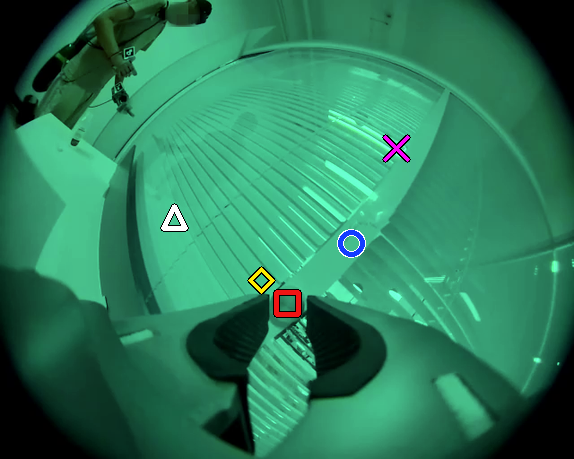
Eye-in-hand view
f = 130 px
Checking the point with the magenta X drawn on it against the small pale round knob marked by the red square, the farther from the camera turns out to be the point with the magenta X drawn on it.
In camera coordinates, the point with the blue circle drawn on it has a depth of 13.1 cm.
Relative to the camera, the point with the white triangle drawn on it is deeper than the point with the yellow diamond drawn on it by 5.3 cm.
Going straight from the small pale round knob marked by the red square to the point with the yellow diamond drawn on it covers 6.2 cm.
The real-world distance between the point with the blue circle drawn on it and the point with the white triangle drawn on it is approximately 30.3 cm.
